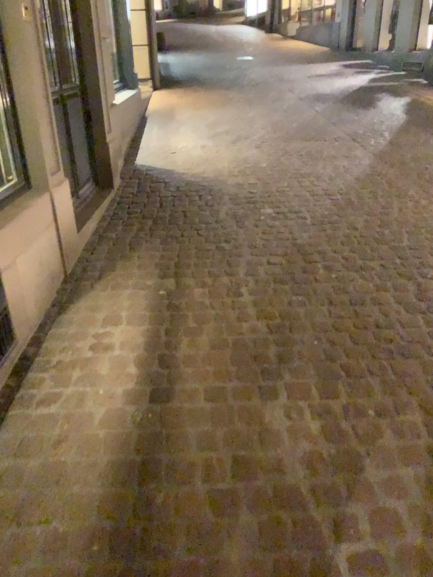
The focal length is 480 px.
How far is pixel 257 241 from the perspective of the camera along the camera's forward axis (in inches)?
117

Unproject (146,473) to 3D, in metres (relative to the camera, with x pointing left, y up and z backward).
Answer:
(0.22, -0.60, -1.50)

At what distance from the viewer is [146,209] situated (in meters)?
3.45

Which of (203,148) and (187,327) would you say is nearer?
(187,327)

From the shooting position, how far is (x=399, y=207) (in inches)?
135

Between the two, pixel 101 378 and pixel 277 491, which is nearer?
pixel 277 491

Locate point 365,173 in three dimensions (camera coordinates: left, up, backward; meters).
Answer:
(-1.30, 0.94, -4.13)

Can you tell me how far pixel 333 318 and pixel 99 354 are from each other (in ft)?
3.53

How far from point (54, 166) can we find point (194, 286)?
3.06 feet

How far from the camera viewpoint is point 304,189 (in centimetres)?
380

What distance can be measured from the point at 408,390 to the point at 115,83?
3.56 meters

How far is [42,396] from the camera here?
1.79 meters

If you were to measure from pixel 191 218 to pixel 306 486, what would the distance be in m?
2.18

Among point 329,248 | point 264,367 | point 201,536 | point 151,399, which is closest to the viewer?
point 201,536

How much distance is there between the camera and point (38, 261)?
85.5 inches

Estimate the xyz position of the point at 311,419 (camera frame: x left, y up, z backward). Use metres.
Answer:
(-0.34, -0.49, -1.69)

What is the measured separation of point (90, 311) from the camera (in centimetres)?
231

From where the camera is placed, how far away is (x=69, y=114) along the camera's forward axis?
10.5 feet

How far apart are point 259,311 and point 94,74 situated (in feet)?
7.30

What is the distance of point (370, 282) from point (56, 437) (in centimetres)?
170

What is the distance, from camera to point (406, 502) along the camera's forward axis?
141cm

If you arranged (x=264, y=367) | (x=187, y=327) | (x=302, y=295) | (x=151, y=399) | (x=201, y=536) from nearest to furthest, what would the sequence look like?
(x=201, y=536) → (x=151, y=399) → (x=264, y=367) → (x=187, y=327) → (x=302, y=295)

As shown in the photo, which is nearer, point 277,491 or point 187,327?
point 277,491
